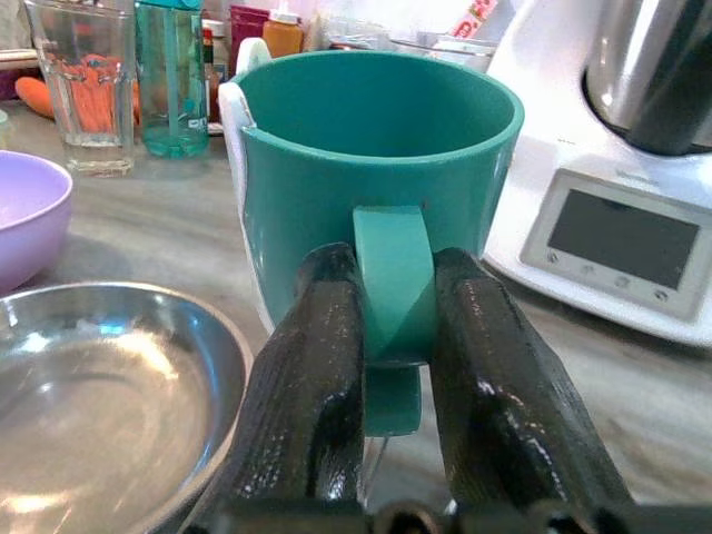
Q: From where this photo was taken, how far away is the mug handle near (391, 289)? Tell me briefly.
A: The estimated depth of the mug handle near (391, 289) from the camera is 3.2 inches.
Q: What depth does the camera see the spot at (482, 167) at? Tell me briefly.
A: In camera coordinates, the spot at (482, 167) has a depth of 3.8 inches.
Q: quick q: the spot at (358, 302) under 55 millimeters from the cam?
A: no
